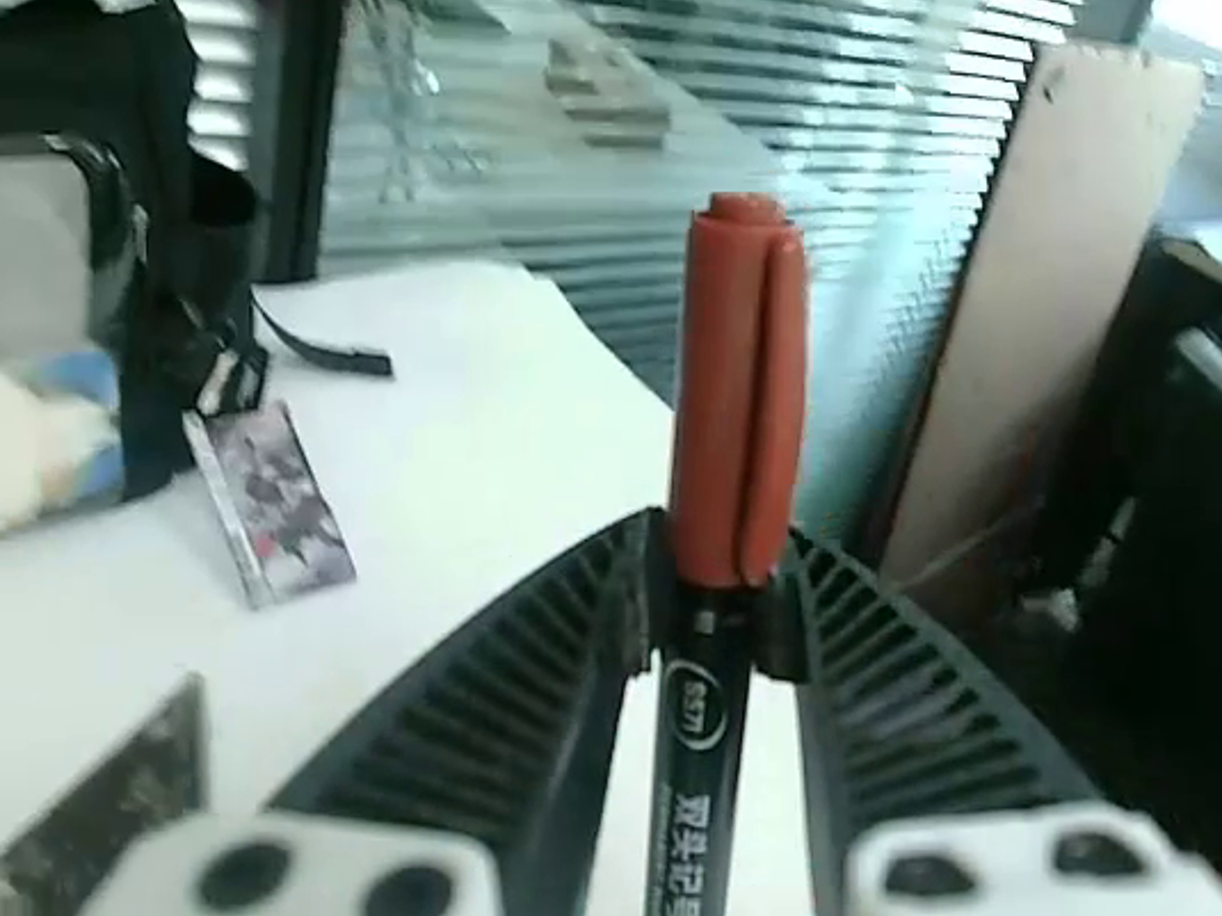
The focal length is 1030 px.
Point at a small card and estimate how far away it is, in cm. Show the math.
Position in the image: (270, 501)
Edges: (240, 414), (304, 592)
Apparent size = √((304 - 240)² + (592 - 414)²) = 189 px
Actual size ≈ 8.1 cm
Depth = focal length × actual size / apparent size = 1030 × 8.1 / 189 = 44.1 cm
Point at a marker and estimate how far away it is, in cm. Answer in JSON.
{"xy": [736, 375], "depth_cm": 12.0}
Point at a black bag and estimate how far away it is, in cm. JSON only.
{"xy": [115, 147], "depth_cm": 37.4}
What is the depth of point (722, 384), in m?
0.120
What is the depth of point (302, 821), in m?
0.082
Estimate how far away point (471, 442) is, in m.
0.578
